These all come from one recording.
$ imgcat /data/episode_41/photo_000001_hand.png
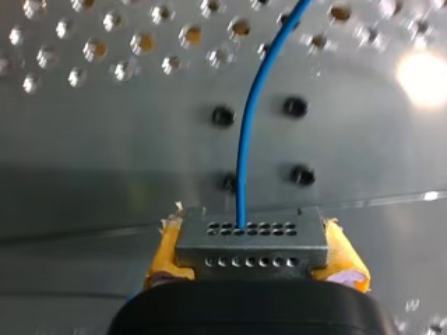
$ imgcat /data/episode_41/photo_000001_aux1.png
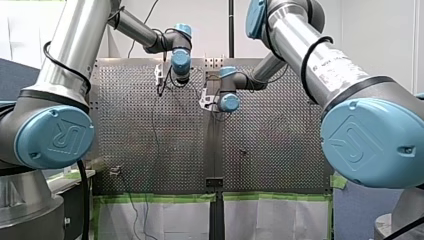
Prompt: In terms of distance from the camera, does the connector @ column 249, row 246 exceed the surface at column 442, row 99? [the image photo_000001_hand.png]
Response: no

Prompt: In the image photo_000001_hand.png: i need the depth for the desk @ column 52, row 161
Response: 0.190 m

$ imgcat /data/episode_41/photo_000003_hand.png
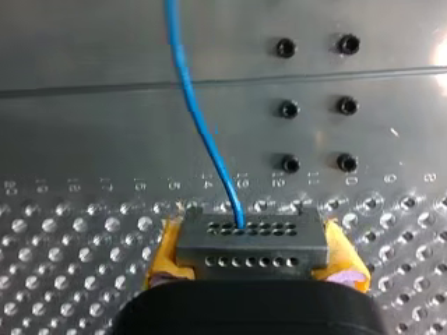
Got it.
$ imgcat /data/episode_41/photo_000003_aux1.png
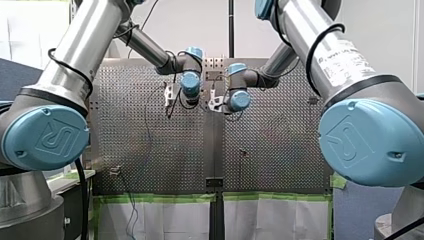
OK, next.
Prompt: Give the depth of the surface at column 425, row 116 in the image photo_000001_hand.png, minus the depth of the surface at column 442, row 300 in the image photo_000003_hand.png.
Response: -0.066 m

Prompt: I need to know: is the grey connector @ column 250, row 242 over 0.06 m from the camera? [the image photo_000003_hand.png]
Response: yes

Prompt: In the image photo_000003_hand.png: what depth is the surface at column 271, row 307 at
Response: 0.082 m

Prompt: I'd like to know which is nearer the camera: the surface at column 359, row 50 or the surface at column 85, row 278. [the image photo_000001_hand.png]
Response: the surface at column 359, row 50

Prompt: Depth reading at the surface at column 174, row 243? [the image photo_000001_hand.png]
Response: 0.130 m

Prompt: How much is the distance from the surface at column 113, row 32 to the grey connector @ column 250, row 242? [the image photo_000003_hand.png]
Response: 0.153 m

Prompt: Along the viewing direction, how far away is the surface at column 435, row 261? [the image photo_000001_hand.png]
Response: 0.186 m

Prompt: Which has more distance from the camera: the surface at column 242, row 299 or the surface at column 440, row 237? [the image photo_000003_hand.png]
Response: the surface at column 440, row 237

